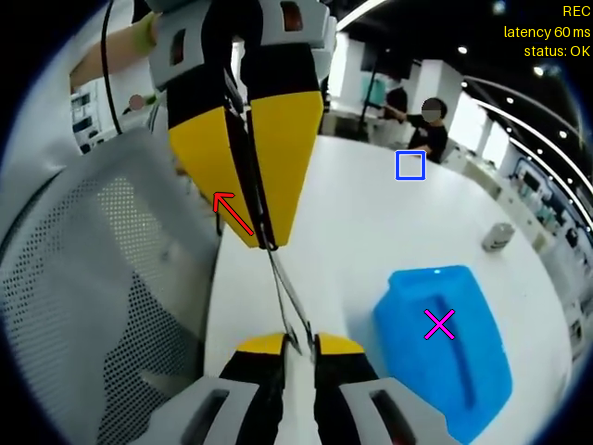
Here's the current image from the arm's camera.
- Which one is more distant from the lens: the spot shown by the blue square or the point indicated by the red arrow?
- the spot shown by the blue square
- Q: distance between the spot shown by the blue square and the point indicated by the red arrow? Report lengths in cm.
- ~68.8 cm
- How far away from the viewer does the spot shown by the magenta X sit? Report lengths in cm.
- ~16.0 cm
